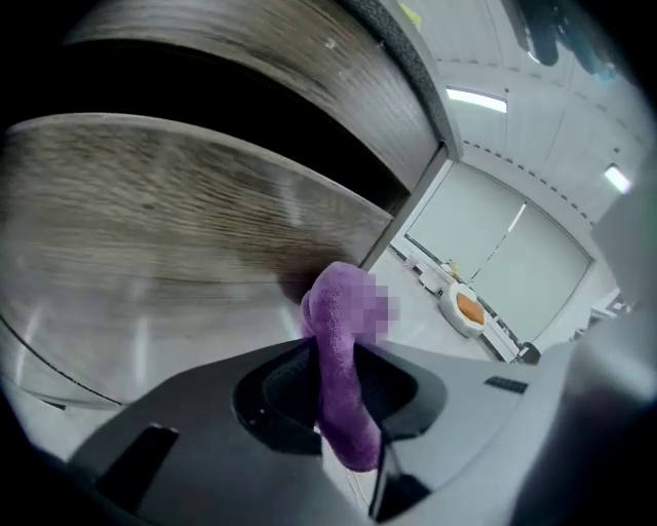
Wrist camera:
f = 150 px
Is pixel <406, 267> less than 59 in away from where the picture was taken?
no
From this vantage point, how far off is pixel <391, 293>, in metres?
Approximately 1.627 m.
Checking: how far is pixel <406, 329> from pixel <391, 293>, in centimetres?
Approximately 48.0 cm.
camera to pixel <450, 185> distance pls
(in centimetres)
The depth is 264.4 cm.
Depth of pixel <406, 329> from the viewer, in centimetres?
That's 121.4 cm.
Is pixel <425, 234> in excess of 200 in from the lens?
no
